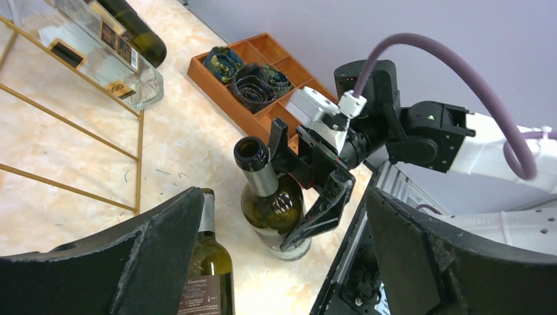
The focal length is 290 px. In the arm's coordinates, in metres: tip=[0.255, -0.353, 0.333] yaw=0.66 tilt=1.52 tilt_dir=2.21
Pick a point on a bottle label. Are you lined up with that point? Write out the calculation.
Bottle label: at (200, 302)
Where the gripper would land if lowered vertically: (180, 302)
Gap right in the image ≈ 0.013 m
Gap up in the image ≈ -0.010 m
Image right, in the arm's axes = (cos(yaw), sin(yaw)) = (cos(0.66), sin(0.66)) = (0.790, 0.613)
Image up, in the arm's axes = (-sin(yaw), cos(yaw)) = (-0.613, 0.790)
Move = gap right · image right + gap up · image up = 0.013 · (0.790, 0.613) + (-0.010) · (-0.613, 0.790) = (0.016, 0.000) m
Target = tip + move = (0.255, -0.353) + (0.016, 0.000) = (0.271, -0.353) m
Length of the move = √(0.016² + 0.000²) = 0.016 m
Lined up (within 0.02 m)? 0.016 < 0.02, so yes
